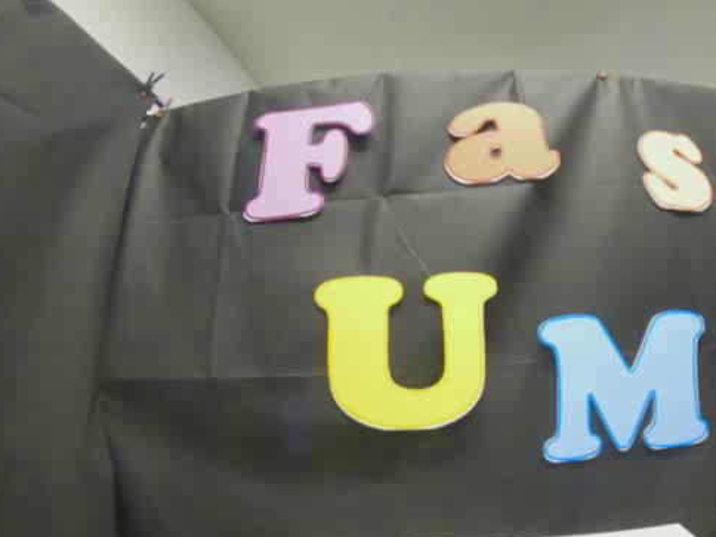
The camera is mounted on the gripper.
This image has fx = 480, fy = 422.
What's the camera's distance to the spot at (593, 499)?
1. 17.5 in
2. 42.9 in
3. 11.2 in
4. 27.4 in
4.
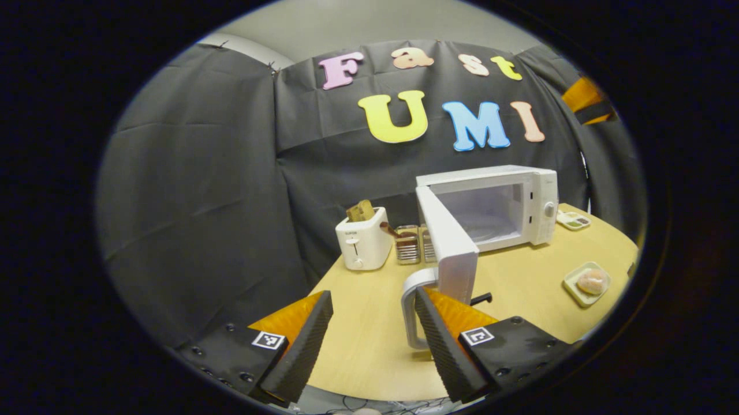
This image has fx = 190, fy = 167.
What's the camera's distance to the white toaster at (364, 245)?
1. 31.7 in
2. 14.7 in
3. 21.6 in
3.
